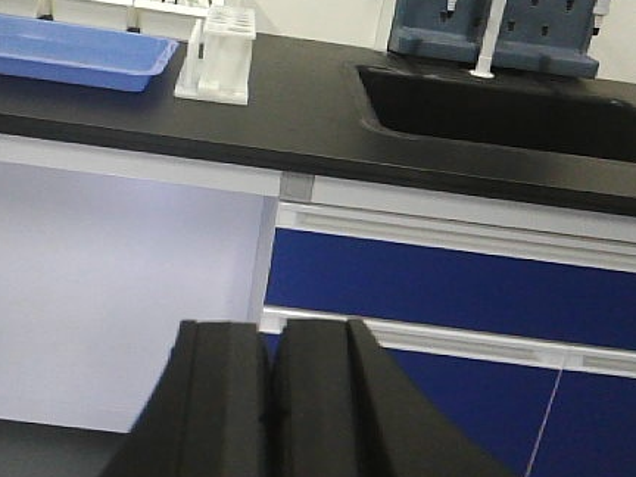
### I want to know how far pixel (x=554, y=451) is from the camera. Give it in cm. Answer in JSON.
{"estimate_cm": 103.3}

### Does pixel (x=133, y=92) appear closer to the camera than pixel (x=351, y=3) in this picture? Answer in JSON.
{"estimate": true}

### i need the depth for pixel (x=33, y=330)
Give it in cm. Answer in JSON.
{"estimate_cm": 133.2}

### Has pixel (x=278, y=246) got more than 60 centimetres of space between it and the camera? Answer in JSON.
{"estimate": true}

